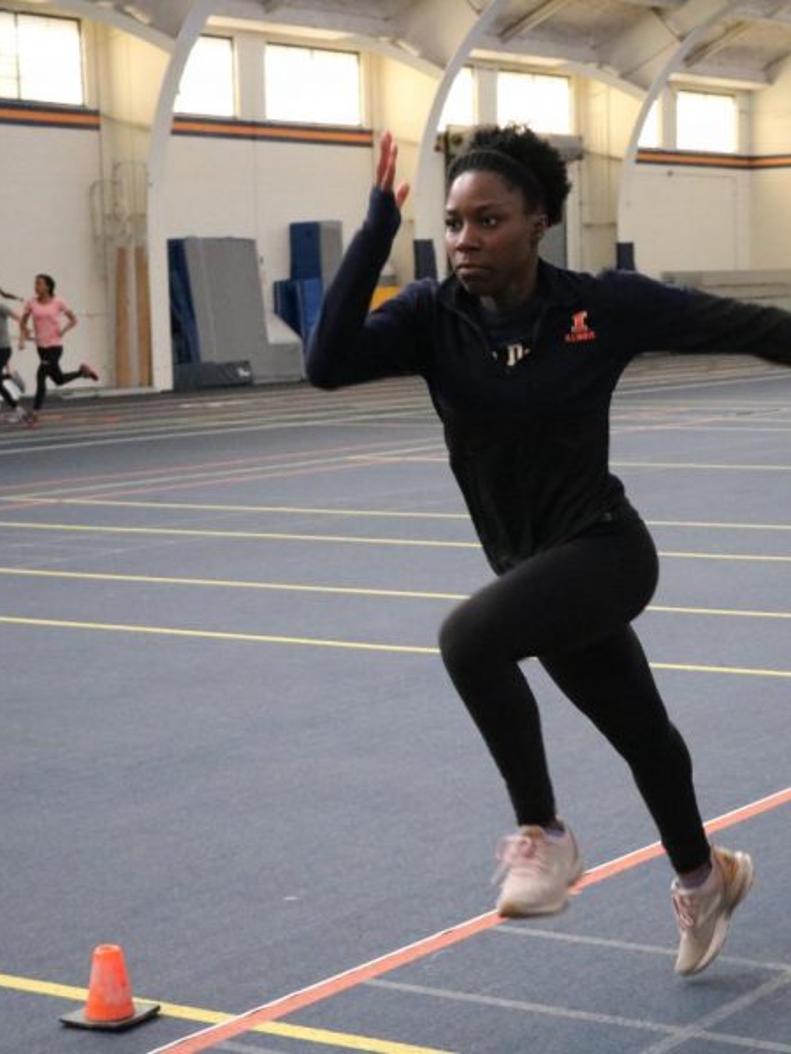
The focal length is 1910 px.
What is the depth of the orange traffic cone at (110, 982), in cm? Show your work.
Edge pixels: (63, 1014), (160, 1014)
True span ≈ 19.8 cm
Span in the image = 160 − 63 = 97 px
Distance from the camera = focal length × true span / span in the image = 1910 × 19.8 / 97 = 389.9 cm
